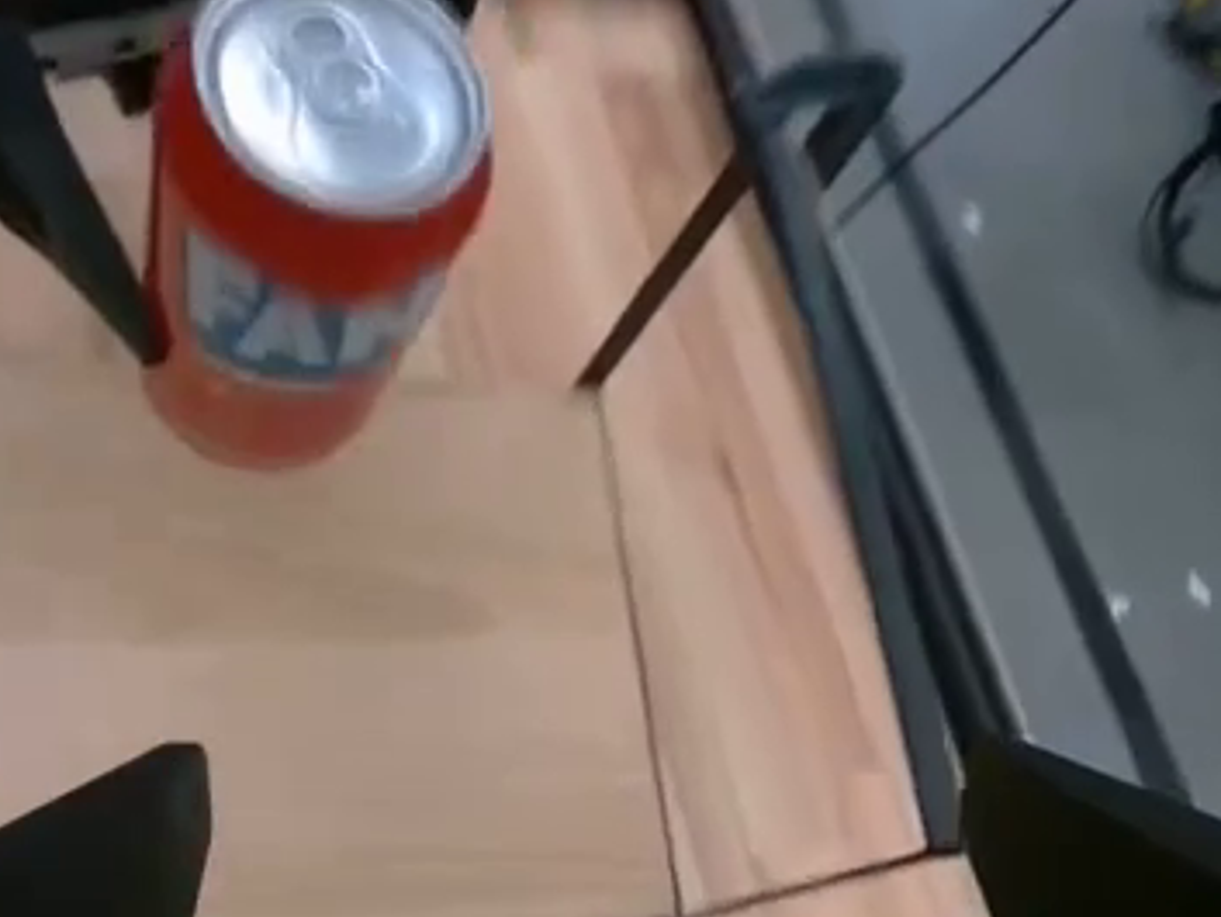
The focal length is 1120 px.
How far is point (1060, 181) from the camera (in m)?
2.040
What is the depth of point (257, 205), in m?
0.194
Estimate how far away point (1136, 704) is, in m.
1.598
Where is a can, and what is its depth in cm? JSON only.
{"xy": [316, 198], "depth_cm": 19.1}
